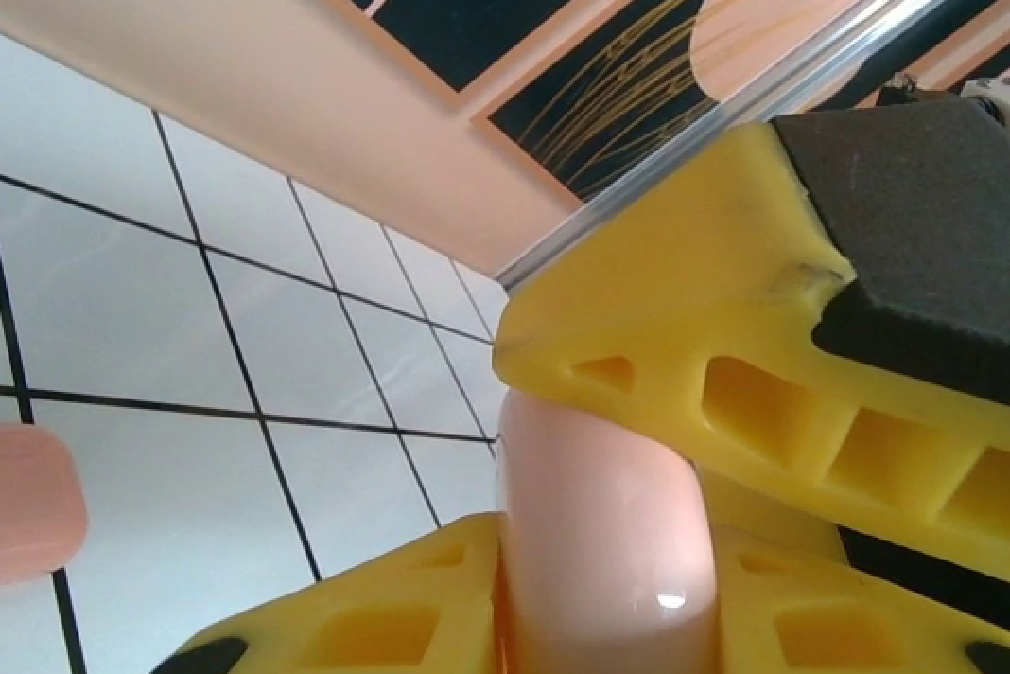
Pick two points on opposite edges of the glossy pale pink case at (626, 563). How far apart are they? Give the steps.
Real span ~ 2.0 cm
Opposite edges: (505, 563), (713, 563)
Span in the image = 713 - 505 = 208 px
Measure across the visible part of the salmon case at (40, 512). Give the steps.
Real span ~ 4.1 cm
Opposite edges: (40, 428), (40, 574)
Span in the image = 574 - 428 = 146 px
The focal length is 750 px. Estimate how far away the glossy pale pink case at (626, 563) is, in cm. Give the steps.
Depth = focal length * real span / span in the image = 750 * 2.0 / 208 = 7.2 cm
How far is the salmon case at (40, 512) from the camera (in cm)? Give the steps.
Depth = focal length * real span / span in the image = 750 * 4.1 / 146 = 21.1 cm
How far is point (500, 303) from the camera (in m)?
0.722
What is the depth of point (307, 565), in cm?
29.8
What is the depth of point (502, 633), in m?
0.072
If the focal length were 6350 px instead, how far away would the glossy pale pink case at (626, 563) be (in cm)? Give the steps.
Depth = focal length * real span / span in the image = 6350 * 2.0 / 208 = 61.1 cm
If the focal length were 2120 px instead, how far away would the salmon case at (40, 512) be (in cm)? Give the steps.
Depth = focal length * real span / span in the image = 2120 * 4.1 / 146 = 59.5 cm
